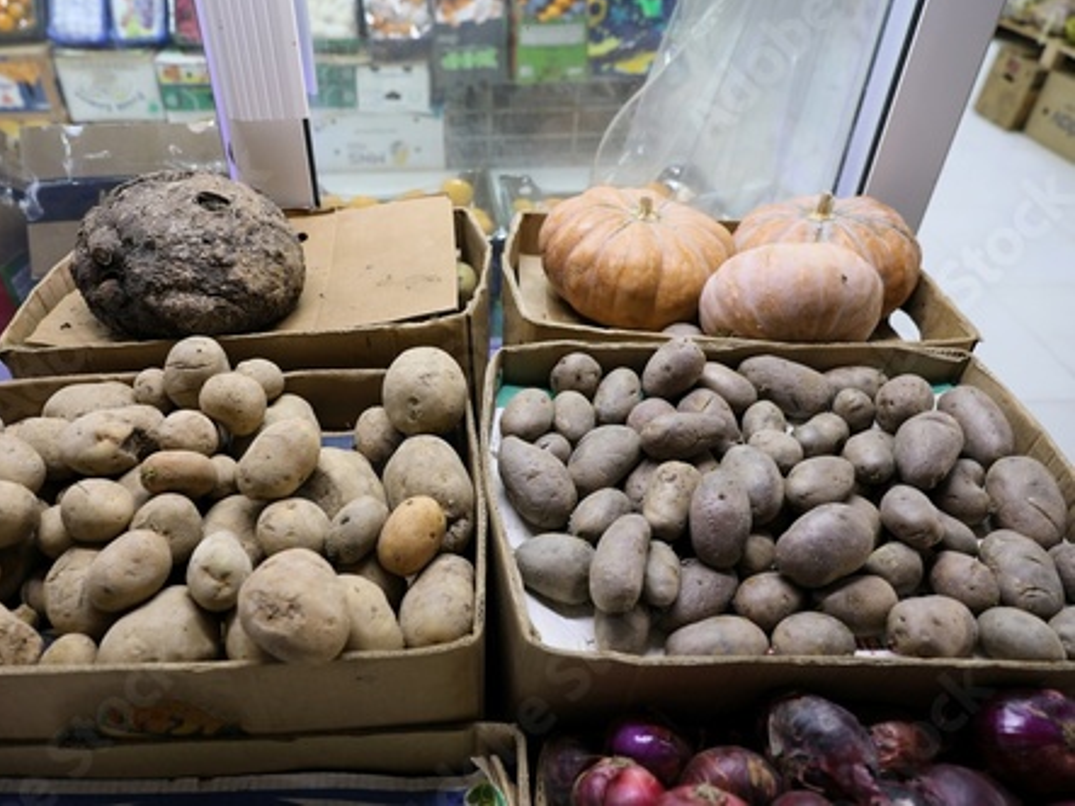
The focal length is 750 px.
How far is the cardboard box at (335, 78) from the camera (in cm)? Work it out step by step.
Edges: (336, 54), (336, 109)
Actual size: about 16.8 cm
Size in the image = 109 - 54 = 55 px
Distance from the camera = focal length * actual size / size in the image = 750 * 16.8 / 55 = 229.1 cm
